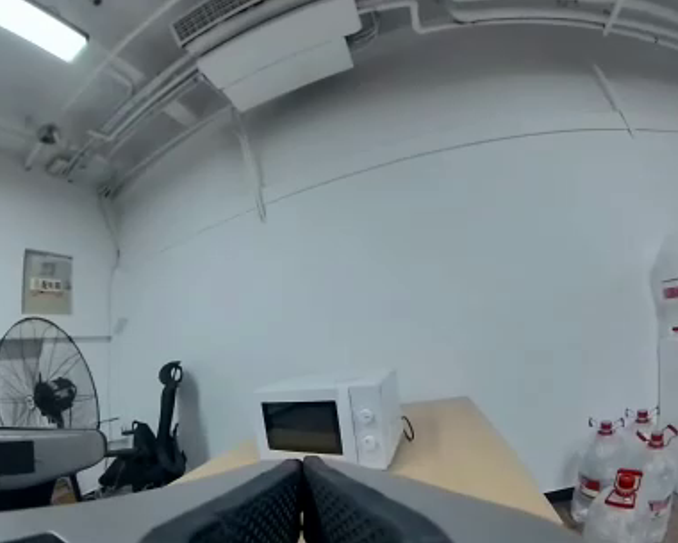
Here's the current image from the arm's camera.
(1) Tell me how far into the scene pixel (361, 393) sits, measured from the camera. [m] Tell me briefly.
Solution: It's 0.73 meters away.
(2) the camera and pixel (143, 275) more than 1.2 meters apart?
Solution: Yes
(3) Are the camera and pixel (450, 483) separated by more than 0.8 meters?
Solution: No
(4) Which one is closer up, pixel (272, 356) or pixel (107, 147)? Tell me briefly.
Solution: Pixel (272, 356) is nearer.
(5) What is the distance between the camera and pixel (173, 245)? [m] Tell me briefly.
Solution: I'd say 2.24 meters.
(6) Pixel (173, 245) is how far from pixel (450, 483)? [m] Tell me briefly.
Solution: That's roughly 2.58 meters.
